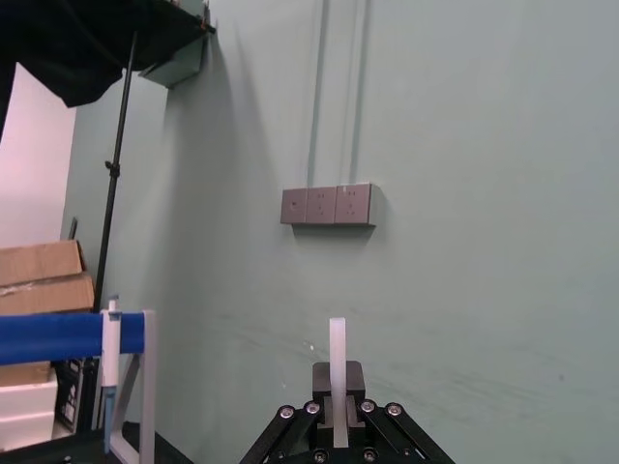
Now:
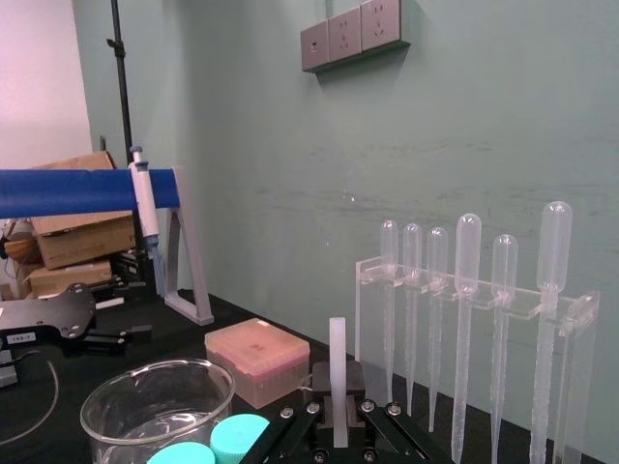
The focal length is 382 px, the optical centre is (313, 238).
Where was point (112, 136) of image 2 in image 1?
[84, 221]
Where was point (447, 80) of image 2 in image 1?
[404, 265]
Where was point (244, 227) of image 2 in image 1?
[202, 348]
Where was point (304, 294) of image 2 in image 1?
[252, 432]
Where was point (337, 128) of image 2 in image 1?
[305, 279]
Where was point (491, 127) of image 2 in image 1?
[439, 315]
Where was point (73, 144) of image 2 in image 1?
[42, 224]
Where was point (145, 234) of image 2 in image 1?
[103, 383]
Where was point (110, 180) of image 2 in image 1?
[81, 325]
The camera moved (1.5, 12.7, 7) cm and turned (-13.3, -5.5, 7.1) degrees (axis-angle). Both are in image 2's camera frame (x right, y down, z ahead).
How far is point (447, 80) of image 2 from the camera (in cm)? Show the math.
Match in image 1: (404, 265)
Lens distortion: small
With the camera's turn undone = (404, 265) rotated by (13.3, 5.5, -7.1) degrees = (443, 161)
Disparity in y = 161 - 80 = 81 px
Pixels from centre = 161 - 238 = -77 px
Depth = (focal length × move down - pixels from centre × move ahead) / disparity = (382 × 12.7 - (-77) × 7) / 81 = (4851.4 - (-539)) / 81 = 5390.4 / 81 = 66.5 cm
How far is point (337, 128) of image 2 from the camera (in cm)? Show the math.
Match in image 1: (305, 279)
Lens distortion: small
With the camera's turn undone = (305, 279) rotated by (13.3, 5.5, -7.1) degrees = (341, 188)
Disparity in y = 188 - 128 = 60 px
Pixels from centre = 188 - 238 = -50 px
Depth = (focal length × move down - pixels from centre × move ahead) / disparity = (382 × 12.7 - (-50) × 7) / 60 = (4851.4 - (-350)) / 60 = 5201.4 / 60 = 86.7 cm
